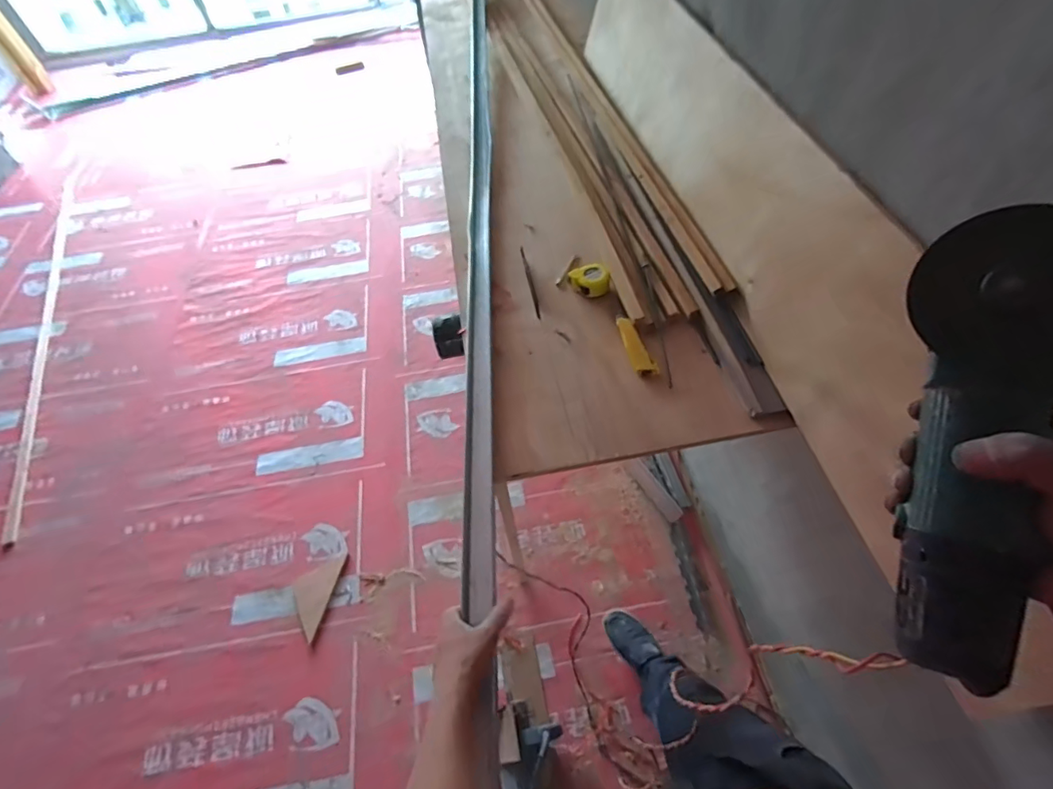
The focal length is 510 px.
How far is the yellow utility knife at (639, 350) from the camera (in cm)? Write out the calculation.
Edge pixels: (617, 317), (649, 375)
Actual size across the line of sight ≈ 12.7 cm
Size in pixels = √((649 - 617)² + (375 - 317)²) = 66 px
Distance from the camera = focal length × actual size / size in pixels = 510 × 12.7 / 66 = 98.1 cm
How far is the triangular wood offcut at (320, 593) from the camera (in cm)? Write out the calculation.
Edge pixels: (347, 553), (310, 646)
Actual size across the line of sight ≈ 31.8 cm
Size in pixels = √((347 - 310)² + (646 - 553)²) = 100 px
Distance from the camera = focal length × actual size / size in pixels = 510 × 31.8 / 100 = 162.2 cm
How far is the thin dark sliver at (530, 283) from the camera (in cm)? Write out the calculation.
Edge pixels: (521, 246), (541, 320)
Actual size across the line of sight ≈ 16.6 cm
Size in pixels = √((541 - 521)² + (320 - 246)²) = 77 px
Distance from the camera = focal length × actual size / size in pixels = 510 × 16.6 / 77 = 109.9 cm
